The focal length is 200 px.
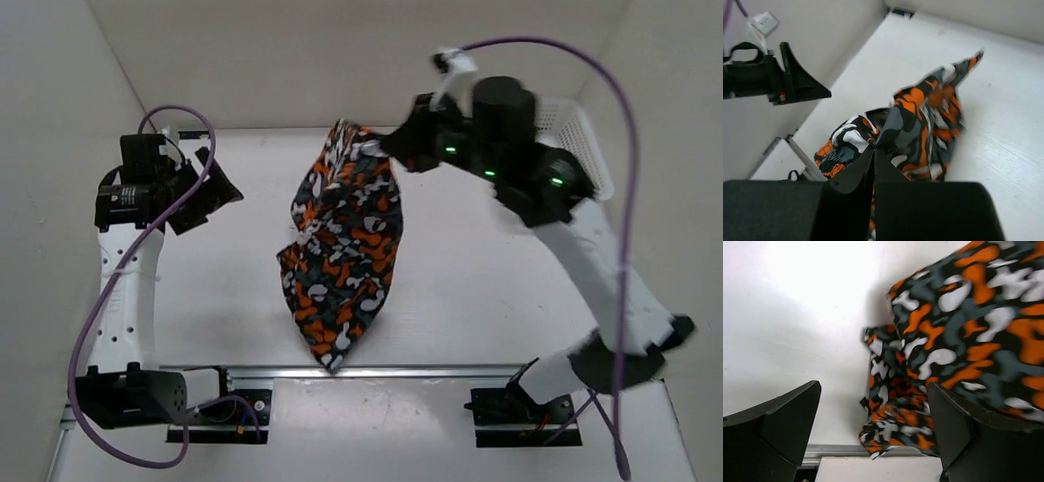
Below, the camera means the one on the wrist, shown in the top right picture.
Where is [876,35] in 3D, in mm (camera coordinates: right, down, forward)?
(-35, -368, 819)

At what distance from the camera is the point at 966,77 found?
597mm

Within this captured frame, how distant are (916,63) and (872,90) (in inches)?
7.25

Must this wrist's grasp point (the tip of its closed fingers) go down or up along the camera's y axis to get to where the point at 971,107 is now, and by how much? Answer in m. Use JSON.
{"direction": "up", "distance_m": 0.062}

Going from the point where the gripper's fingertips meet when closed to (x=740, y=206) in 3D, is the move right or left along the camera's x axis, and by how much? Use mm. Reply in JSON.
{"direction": "left", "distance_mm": 16}

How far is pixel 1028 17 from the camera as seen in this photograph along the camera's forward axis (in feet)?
1.652

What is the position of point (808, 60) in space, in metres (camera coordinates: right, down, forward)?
(-0.290, -0.236, 0.741)

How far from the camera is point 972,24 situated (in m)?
0.642

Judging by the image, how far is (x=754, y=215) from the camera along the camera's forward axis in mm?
29

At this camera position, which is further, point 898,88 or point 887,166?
point 898,88

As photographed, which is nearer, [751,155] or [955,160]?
[955,160]

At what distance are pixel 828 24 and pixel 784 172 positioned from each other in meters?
0.579

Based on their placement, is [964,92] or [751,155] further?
[751,155]

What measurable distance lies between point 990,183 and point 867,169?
0.487 metres

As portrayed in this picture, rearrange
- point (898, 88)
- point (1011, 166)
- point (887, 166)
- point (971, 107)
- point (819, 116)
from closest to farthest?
point (887, 166) → point (1011, 166) → point (971, 107) → point (898, 88) → point (819, 116)

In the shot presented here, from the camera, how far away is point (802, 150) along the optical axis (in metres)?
0.746

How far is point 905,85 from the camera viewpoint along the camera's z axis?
672mm

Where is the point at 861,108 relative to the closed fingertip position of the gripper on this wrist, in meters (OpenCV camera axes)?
(-0.078, -0.070, 0.558)

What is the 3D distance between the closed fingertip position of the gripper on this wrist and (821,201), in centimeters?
11.7

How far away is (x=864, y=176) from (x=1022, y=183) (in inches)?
20.07

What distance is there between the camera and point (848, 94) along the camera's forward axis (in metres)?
0.755

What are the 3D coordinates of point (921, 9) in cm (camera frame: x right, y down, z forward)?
(14.1, -43.3, 74.3)

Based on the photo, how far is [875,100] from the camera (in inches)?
27.41

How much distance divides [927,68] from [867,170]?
0.628 m

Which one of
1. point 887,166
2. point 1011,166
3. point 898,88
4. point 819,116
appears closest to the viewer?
point 887,166

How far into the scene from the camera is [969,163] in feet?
1.675

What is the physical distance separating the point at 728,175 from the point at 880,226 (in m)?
0.933
